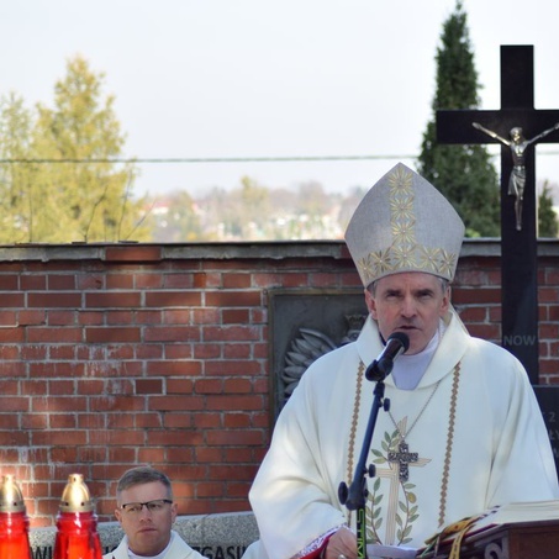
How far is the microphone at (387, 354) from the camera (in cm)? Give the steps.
Edge pixels: (405, 333), (370, 381)
Actual size across the view ≈ 13.5 cm
Size in pixels = sqrt((405 - 370)^2 + (381 - 333)^2) = 59 px
Focal length ≈ 2190 px
Depth = focal length * actual size / size in pixels = 2190 * 13.5 / 59 = 501.1 cm
